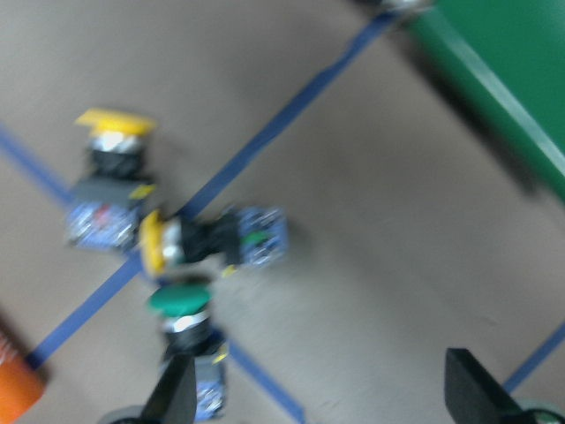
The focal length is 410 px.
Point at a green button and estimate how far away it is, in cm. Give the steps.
Pixel: (180, 305)
Opposite edges: (148, 303), (211, 296)
Size in pixels = √((211 − 148)² + (303 − 296)²) = 63 px
Actual size ≈ 3.9 cm
Distance = focal length × actual size / size in pixels = 410 × 3.9 / 63 = 25.4 cm
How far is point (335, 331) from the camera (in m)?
0.275
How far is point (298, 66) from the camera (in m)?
0.263
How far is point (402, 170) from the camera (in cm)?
27.1
